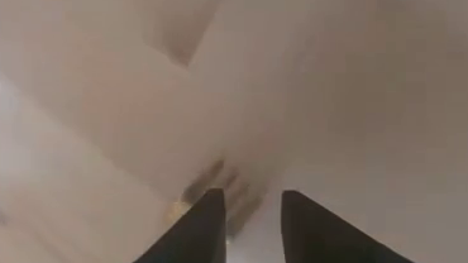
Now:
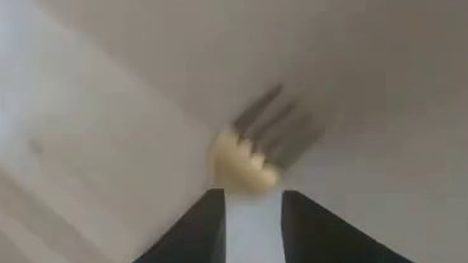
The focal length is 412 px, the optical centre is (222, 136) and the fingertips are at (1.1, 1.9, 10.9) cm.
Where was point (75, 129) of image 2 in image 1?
[34, 194]
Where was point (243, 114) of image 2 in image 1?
[193, 185]
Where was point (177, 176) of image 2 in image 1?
[134, 241]
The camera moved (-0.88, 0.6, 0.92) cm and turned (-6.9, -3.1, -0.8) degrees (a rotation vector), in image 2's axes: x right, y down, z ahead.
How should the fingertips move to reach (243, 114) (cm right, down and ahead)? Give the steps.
Match in image 1: (193, 185)
Lens distortion: small
With the camera's turn undone = (193, 185) rotated by (6.9, 3.1, 0.8) degrees = (215, 135)
Parallax in x = 215 - 243 = -28 px
Pixels from centre = 215 - 222 = -7 px
Depth = (focal length * move right - pixels from centre * move ahead) / parallax = (412 * (-0.88) - (-7) * 0.92) / (-28) = (-362.56 - (-6.44)) / (-28) = -356.12 / (-28) = 12.7 cm
Right of the camera = (x - centre x) * depth / focal length = (243 - 222) * 12.7 / 412 = 0.6 cm
Down from the camera = (y - centre y) * depth / focal length = (114 - 136) * 12.7 / 412 = -0.7 cm
From the fingertips = (right, down, depth) - fingertips = (0.6, -0.7, 12.7) - (1.1, 1.9, 10.9) = (-0.5, -2.6, 1.8) cm
Would the fingertips close on that exact spot? no
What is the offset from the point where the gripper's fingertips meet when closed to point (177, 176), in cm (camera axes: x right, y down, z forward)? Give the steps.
Match in image 1: (134, 241)
Lens distortion: small
With the camera's turn undone = (134, 241) rotated by (6.9, 3.1, 0.8) degrees = (158, 188)
Parallax in x = 158 - 177 = -19 px
Pixels from centre = 158 - 222 = -64 px
Depth = (focal length * move right - pixels from centre * move ahead) / parallax = (412 * (-0.88) - (-64) * 0.92) / (-19) = (-362.56 - (-58.88)) / (-19) = -303.68 / (-19) = 16.0 cm
Right of the camera = (x - centre x) * depth / focal length = (177 - 222) * 16.0 / 412 = -1.7 cm
Down from the camera = (y - centre y) * depth / focal length = (176 - 136) * 16.0 / 412 = 1.6 cm
From the fingertips = (right, down, depth) - fingertips = (-1.7, 1.6, 16.0) - (1.1, 1.9, 10.9) = (-2.8, -0.3, 5.1) cm
Would the fingertips close on that exact spot? no
